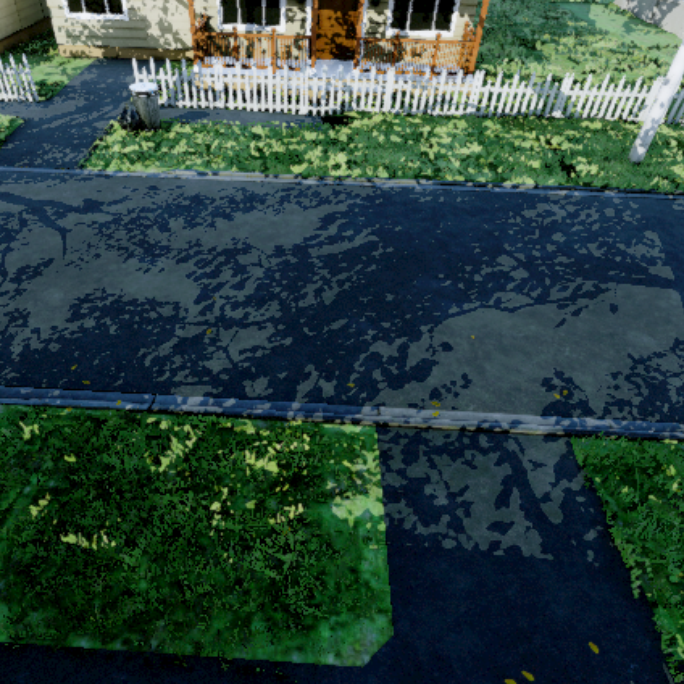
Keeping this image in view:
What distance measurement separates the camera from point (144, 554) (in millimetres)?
4506

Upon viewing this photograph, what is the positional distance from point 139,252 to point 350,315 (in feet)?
12.8

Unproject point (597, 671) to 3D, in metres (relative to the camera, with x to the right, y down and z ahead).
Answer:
(2.06, 2.68, 4.11)

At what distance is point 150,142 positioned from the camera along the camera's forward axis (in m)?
12.3

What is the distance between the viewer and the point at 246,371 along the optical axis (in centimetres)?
672

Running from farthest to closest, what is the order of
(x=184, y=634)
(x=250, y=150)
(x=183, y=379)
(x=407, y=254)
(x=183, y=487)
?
1. (x=250, y=150)
2. (x=407, y=254)
3. (x=183, y=379)
4. (x=183, y=487)
5. (x=184, y=634)

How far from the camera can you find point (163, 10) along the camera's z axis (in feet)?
55.4

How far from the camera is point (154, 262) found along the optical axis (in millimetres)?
8607

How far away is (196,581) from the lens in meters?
4.35

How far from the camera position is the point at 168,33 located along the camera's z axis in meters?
17.3

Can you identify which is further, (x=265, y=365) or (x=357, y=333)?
(x=357, y=333)

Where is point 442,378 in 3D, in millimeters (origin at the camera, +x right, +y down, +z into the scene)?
(1295, 517, 6938)

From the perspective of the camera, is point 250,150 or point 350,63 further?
point 350,63

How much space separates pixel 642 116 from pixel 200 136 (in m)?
11.5

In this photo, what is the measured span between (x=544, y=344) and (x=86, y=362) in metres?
6.35

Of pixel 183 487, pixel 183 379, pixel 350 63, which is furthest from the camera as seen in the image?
pixel 350 63

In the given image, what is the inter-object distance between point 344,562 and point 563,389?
3.91 m

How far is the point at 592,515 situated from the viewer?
17.6 ft

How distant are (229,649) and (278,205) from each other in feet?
27.6

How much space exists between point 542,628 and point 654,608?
1079mm

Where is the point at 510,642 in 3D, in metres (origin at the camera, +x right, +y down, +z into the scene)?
(1.40, 2.54, 4.22)

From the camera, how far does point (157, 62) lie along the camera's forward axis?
57.4 feet

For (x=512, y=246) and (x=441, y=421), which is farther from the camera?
(x=512, y=246)
